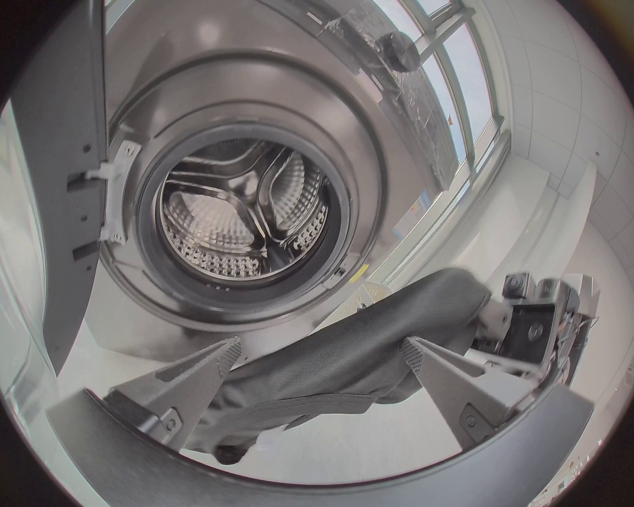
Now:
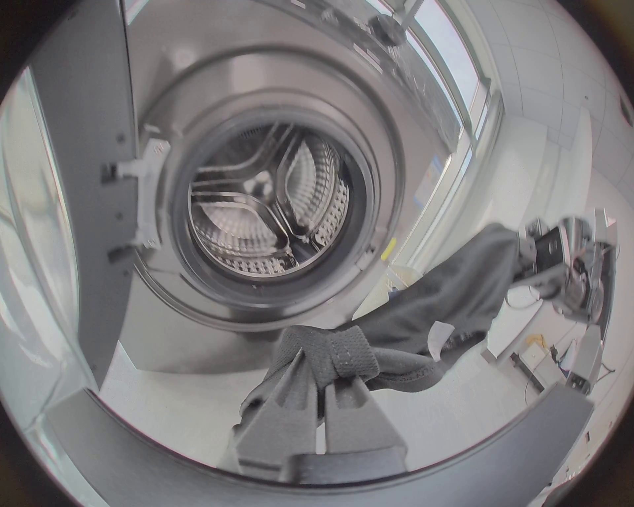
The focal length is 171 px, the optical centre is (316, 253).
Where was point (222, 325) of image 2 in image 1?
[179, 321]
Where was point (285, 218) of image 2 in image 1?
[265, 220]
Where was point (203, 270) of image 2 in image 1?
[166, 269]
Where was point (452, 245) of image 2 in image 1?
[430, 270]
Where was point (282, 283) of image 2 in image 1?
[245, 289]
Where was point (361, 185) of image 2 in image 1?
[338, 212]
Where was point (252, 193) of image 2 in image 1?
[234, 191]
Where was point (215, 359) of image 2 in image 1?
[172, 350]
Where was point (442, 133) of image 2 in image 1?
[437, 169]
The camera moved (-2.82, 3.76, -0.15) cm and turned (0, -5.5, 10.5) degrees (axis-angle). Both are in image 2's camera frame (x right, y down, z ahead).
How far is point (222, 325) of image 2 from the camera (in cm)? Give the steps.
Match in image 1: (179, 321)
Lens distortion: too large to triangulate
Depth ≈ 29.3 cm
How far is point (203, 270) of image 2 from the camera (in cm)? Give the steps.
Match in image 1: (166, 269)
Lens distortion: too large to triangulate
Depth ≈ 23.3 cm
